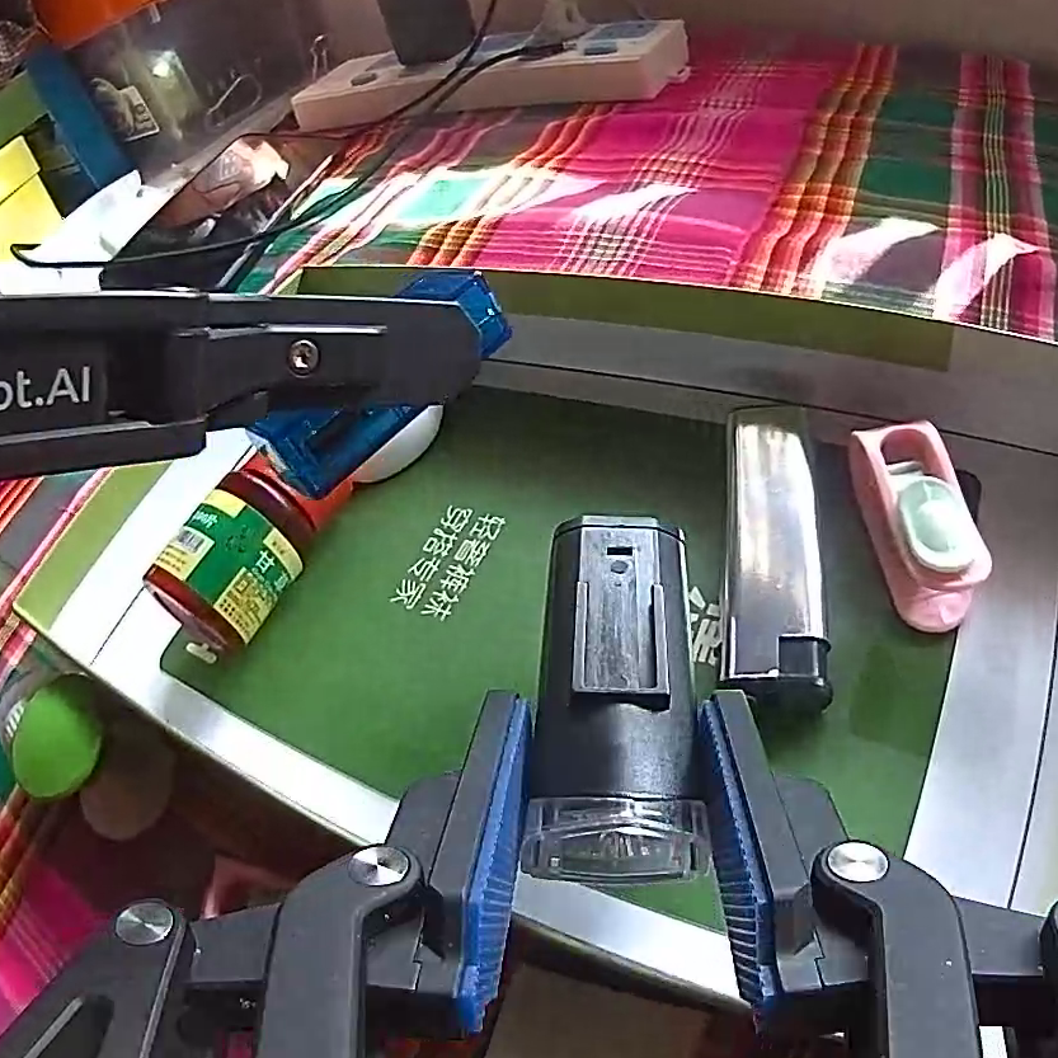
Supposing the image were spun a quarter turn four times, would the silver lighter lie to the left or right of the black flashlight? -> right
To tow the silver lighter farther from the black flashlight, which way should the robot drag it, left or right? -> right
